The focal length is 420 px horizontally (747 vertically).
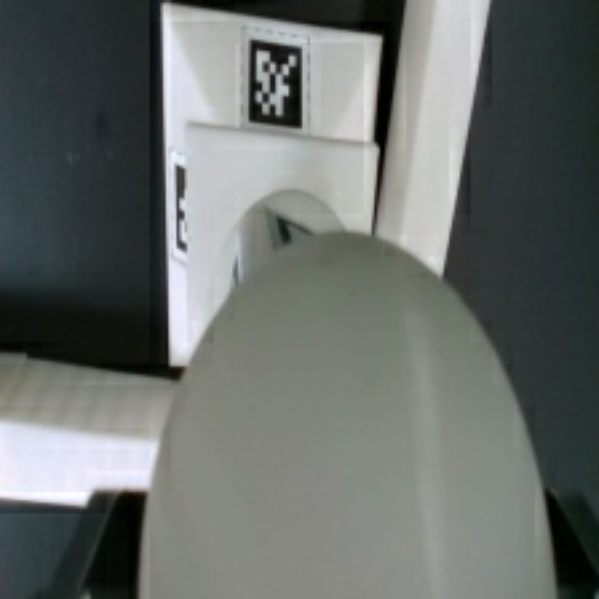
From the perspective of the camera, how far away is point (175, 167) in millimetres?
166

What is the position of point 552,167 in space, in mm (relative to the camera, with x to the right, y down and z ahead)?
(118, -34, 202)

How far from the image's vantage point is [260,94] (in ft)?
0.527

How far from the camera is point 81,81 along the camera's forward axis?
0.168 m

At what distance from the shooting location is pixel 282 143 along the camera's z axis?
0.155 metres

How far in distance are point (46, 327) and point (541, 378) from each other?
24.5 cm

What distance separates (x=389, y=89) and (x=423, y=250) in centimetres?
4.4

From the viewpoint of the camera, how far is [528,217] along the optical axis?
0.206 meters

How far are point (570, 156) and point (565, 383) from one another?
0.072 m

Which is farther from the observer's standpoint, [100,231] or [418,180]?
[100,231]

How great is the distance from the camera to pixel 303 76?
0.530 feet

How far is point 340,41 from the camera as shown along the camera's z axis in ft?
0.533

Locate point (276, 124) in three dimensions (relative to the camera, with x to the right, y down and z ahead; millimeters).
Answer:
(-10, -37, 162)

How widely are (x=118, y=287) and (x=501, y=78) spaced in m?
0.178

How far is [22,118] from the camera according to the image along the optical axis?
16.8cm

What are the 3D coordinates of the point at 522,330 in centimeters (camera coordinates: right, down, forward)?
(11.3, 1.0, 21.9)

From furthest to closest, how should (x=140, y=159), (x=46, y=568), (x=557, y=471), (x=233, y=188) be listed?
(x=557, y=471) → (x=46, y=568) → (x=140, y=159) → (x=233, y=188)

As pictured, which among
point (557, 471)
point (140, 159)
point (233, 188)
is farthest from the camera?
point (557, 471)

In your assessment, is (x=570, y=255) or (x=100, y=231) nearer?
(x=100, y=231)

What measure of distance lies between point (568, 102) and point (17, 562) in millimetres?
293

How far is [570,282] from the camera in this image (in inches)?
8.53

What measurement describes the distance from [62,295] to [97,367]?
0.076 ft

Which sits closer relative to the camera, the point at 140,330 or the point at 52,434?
the point at 52,434
